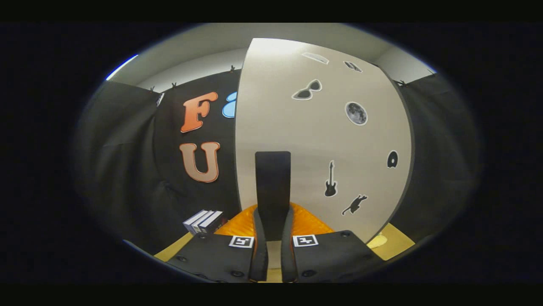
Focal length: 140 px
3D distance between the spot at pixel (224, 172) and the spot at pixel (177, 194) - 51 centimetres
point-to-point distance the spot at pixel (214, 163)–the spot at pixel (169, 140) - 49 centimetres
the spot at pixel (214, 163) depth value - 83 centimetres
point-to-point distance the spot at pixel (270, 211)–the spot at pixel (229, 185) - 77 centimetres
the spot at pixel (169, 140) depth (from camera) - 87 centimetres
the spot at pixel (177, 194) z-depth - 87 centimetres
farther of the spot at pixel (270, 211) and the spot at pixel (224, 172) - the spot at pixel (224, 172)
